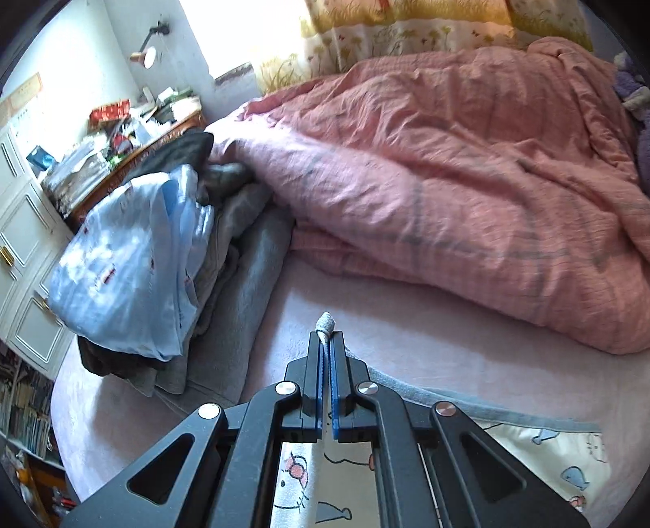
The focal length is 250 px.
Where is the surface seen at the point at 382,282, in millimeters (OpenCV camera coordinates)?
(60, 9, 261)

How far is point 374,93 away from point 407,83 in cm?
7.2

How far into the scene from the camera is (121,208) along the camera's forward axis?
179 mm

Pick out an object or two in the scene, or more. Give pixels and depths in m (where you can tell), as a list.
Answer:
- cluttered desk (122,134)
- rumpled pink duvet (467,171): 0.204 m
- pants (549,459)

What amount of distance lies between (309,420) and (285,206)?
0.279 m

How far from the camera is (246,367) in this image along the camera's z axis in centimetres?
22.3

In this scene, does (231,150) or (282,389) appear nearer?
(282,389)

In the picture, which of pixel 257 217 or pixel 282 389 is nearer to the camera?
pixel 282 389

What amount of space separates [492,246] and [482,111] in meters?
0.312

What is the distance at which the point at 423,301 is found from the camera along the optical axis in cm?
23.2

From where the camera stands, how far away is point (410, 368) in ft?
0.643

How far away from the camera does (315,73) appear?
29.53 inches

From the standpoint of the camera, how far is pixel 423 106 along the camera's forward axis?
0.298 metres

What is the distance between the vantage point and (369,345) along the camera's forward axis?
0.725ft

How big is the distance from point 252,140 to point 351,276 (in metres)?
0.212

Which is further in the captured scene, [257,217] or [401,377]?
[257,217]

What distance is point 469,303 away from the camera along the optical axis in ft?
0.704

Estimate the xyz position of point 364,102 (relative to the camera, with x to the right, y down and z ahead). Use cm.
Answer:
(6.4, -28.4, 33.9)
